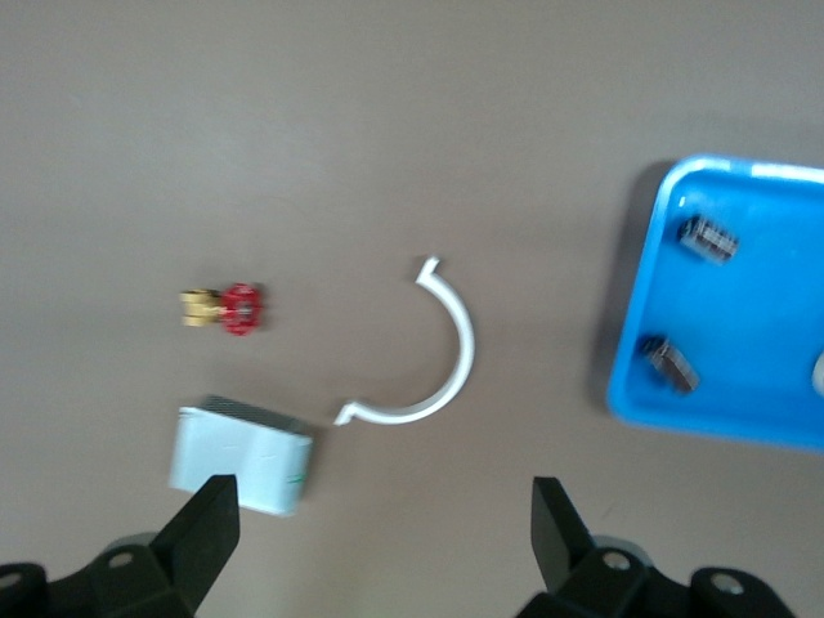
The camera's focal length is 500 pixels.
Lining my fingers up with the white curved clip at 379,415 takes a sideways move of 0.03 meters to the left.
Only counting the approach direction, the white curved clip at 379,415 is forward of the fingertip plane by 0.35 meters.
